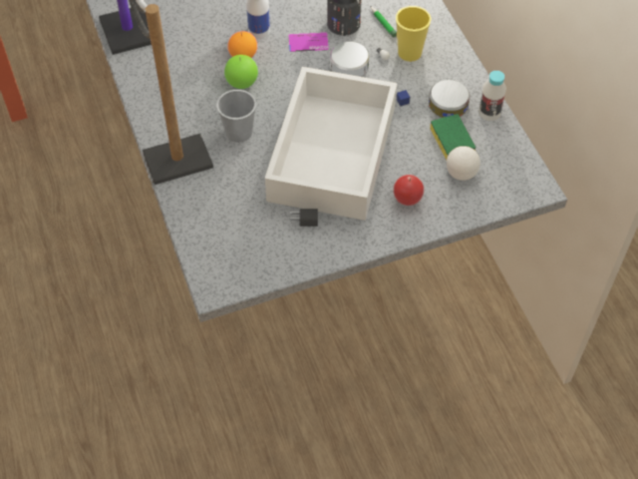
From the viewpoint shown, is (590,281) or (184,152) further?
(590,281)

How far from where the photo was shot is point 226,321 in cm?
298.0

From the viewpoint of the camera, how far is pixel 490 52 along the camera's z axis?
2692 millimetres

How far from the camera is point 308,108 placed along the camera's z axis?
2.219 m

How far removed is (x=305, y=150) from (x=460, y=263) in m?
1.067

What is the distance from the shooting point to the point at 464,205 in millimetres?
2080

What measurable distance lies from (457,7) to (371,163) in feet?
3.099

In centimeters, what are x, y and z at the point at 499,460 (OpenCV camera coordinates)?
(47.1, 57.5, 274.5)

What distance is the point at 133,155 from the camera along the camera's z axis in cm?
332.4

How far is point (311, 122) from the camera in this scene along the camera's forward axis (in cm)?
219.7

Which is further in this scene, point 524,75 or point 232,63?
point 524,75

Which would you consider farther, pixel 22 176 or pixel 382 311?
pixel 22 176

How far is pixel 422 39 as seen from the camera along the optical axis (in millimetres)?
2244

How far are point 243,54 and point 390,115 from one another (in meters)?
0.356

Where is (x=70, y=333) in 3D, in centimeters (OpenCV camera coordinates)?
(-69.8, 26.4, 295.8)

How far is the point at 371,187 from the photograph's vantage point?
80.46 inches

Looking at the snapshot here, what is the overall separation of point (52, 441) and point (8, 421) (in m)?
0.137
